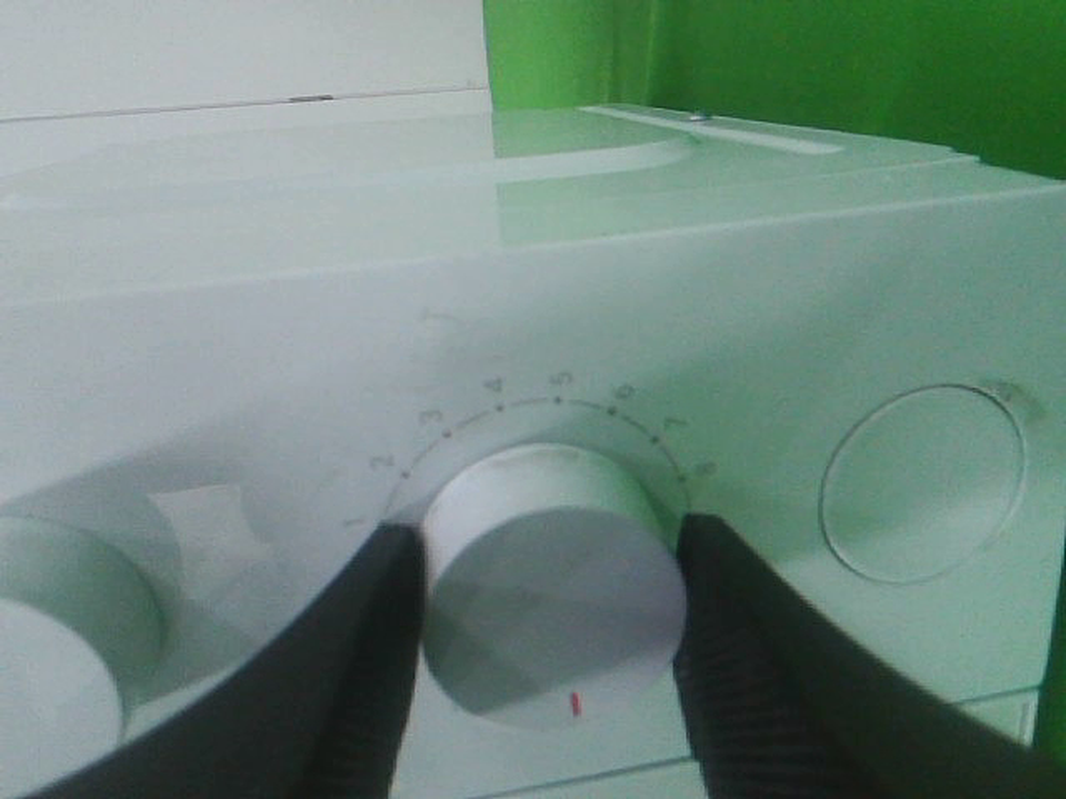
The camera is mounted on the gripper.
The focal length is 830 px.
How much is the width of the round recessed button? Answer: ~3.5 cm.
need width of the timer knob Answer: ~3.3 cm.
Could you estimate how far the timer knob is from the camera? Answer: ~10.8 cm.
